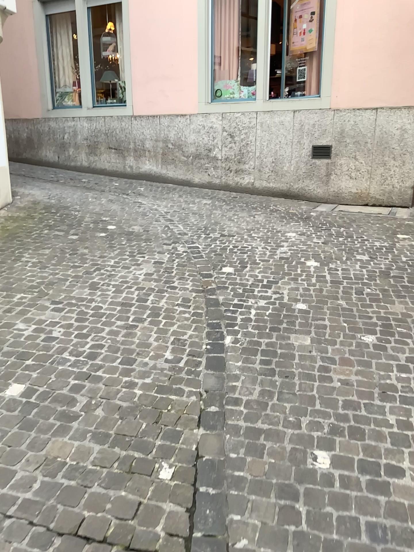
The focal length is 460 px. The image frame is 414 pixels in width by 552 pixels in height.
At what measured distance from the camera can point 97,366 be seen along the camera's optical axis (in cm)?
260

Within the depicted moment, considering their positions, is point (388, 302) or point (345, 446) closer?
point (345, 446)

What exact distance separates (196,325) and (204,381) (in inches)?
26.2

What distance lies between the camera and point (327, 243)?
15.2 feet

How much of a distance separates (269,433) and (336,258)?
2467mm

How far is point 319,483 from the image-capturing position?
71.2 inches

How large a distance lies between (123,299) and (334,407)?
180 cm

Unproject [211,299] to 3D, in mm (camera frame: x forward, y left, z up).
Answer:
(3496, -40, -226)

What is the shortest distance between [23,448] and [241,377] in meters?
1.13

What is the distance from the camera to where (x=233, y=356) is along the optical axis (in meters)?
2.74

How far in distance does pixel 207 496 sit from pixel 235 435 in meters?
0.36

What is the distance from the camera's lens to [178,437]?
6.80ft

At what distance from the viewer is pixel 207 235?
4.91m

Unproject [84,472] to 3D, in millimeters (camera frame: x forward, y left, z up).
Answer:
(1871, 496, -822)

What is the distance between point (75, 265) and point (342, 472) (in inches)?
116

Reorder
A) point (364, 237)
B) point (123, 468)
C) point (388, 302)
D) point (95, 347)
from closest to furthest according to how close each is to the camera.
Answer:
point (123, 468)
point (95, 347)
point (388, 302)
point (364, 237)

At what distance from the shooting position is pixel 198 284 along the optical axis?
3.76 meters

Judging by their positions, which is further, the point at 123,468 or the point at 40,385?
the point at 40,385

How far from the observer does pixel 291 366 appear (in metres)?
2.61

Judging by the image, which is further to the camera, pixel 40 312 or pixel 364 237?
pixel 364 237

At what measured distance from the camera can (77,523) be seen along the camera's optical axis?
1643mm

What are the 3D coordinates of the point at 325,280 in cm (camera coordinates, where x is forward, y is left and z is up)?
(378, -98, -9)

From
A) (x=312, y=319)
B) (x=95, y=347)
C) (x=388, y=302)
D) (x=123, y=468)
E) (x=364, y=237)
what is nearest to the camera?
(x=123, y=468)
